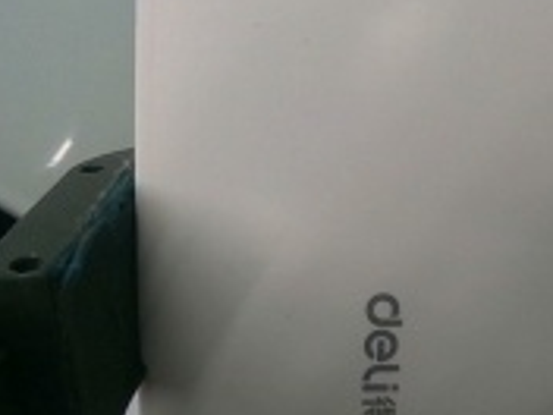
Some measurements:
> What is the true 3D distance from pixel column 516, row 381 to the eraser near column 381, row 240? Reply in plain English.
My estimate is 2.6 centimetres.
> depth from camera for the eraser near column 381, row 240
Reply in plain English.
Depth: 8.3 centimetres.
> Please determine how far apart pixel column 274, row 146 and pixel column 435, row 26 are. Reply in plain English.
Close to 2.4 centimetres.
